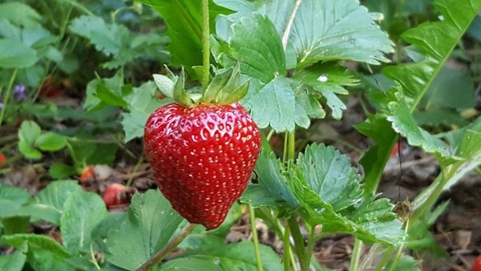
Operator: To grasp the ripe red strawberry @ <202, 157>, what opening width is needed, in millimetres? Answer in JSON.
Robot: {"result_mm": 32}
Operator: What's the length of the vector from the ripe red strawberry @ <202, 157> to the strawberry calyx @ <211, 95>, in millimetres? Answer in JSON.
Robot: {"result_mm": 19}
